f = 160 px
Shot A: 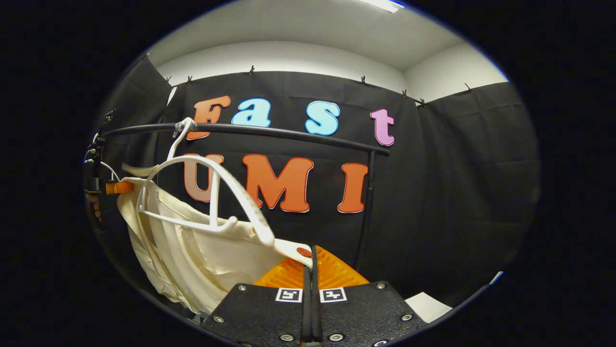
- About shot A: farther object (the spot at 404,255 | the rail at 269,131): The spot at 404,255.
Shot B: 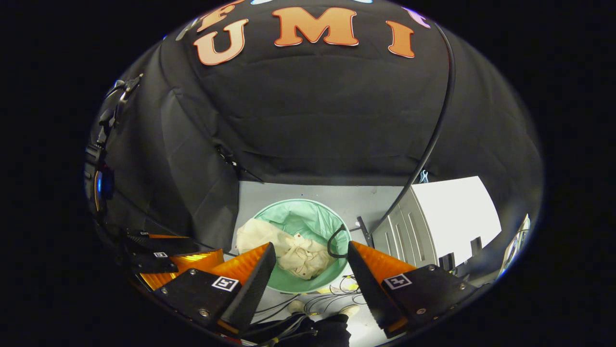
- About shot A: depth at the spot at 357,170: 81.5 centimetres.
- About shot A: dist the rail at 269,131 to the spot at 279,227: 70.9 centimetres.
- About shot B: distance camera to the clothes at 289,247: 72.2 centimetres.
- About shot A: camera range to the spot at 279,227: 82.3 centimetres.
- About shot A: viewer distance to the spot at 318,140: 29.2 centimetres.
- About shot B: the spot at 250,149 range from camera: 106.5 centimetres.
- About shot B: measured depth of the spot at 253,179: 141.6 centimetres.
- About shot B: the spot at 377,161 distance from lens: 109.4 centimetres.
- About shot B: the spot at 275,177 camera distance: 136.8 centimetres.
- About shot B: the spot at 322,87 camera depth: 65.5 centimetres.
